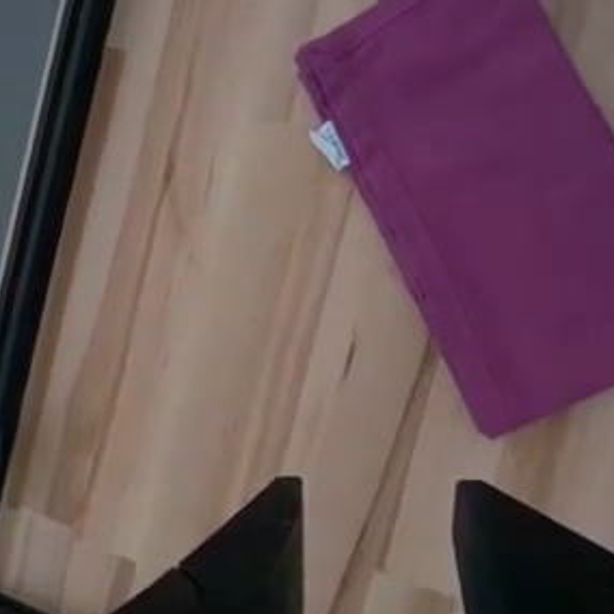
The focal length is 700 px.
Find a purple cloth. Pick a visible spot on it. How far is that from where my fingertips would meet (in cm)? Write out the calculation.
Where the fingertips would meet: at (379, 518), depth: about 11.0 cm
Purple cloth: at (548, 282), depth: about 34.2 cm
Forward = object depth - fingertip depth = 34.2 - 11.0 = 23.2 cm
Right of the fingertips: about 10.4 cm
Down from the fingertips: about -7.5 cm
Total distance = sqrt(forward^2 + right^2 + down^2) = sqrt(23.2^2 + 10.4^2 + (-7.5)^2) = 26.5 cm
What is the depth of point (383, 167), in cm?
36.3
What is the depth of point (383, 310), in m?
0.375
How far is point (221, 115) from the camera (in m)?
0.405
